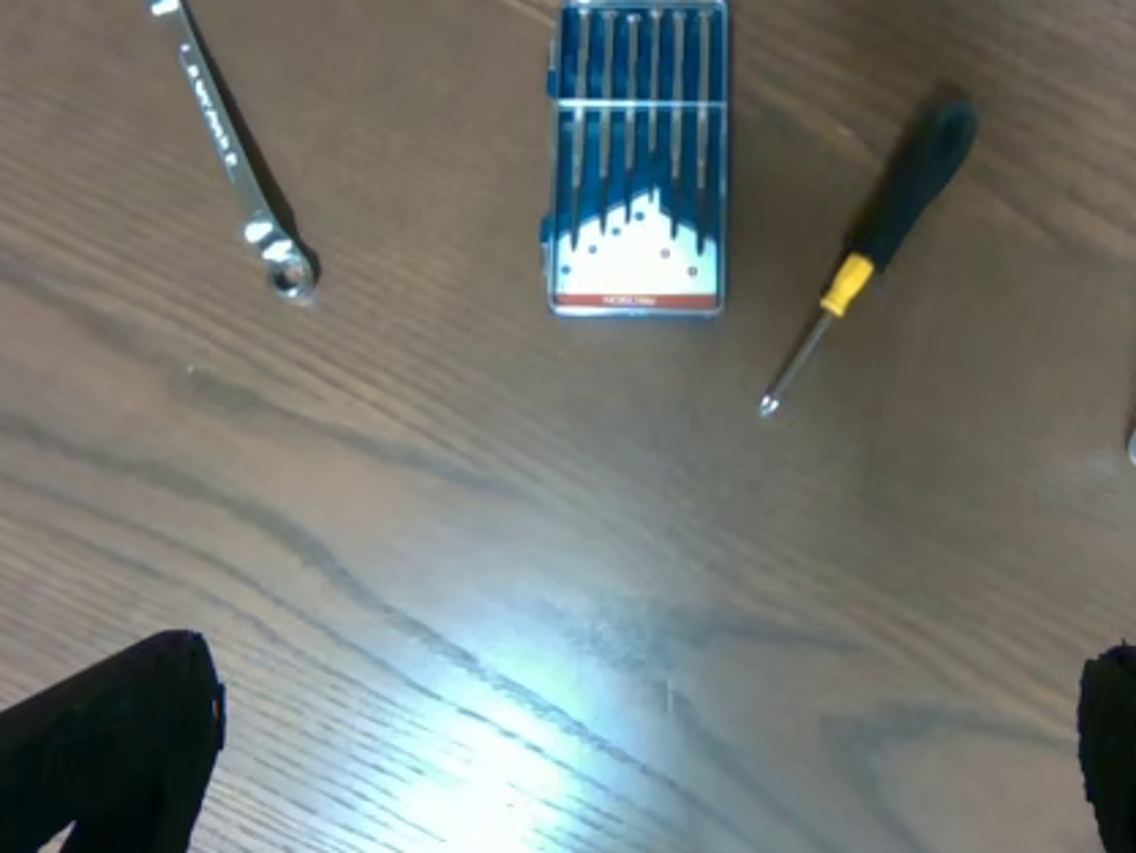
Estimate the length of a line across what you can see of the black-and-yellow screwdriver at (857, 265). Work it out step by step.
Real size ≈ 15.5 cm
Edge pixels: (761, 410), (966, 102)
Size in pixels = √((966 - 761)² + (410 - 102)²) = 370 px
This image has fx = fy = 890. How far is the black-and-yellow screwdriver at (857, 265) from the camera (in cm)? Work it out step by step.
Distance from the camera = focal length · real size / size in pixels = 890 · 15.5 / 370 = 37.3 cm
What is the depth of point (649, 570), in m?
0.354
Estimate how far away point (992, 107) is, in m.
0.370
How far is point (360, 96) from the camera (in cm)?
37.4
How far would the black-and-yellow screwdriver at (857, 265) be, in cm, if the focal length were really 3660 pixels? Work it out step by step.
Distance from the camera = focal length · real size / size in pixels = 3660 · 15.5 / 370 = 153.3 cm
